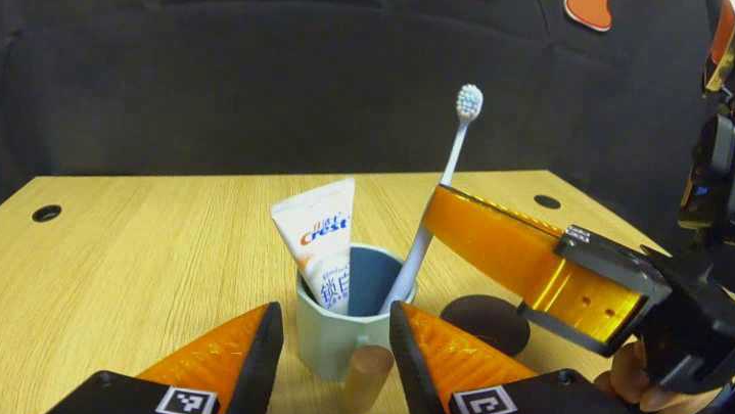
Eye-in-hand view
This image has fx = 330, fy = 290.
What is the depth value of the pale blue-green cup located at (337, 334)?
0.194 meters.
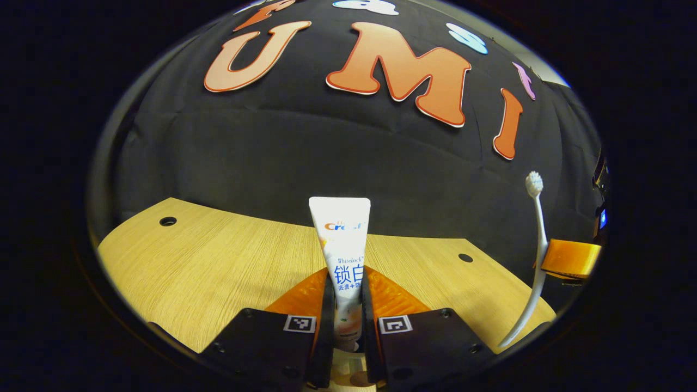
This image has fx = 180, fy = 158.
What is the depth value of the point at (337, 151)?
0.393 meters.
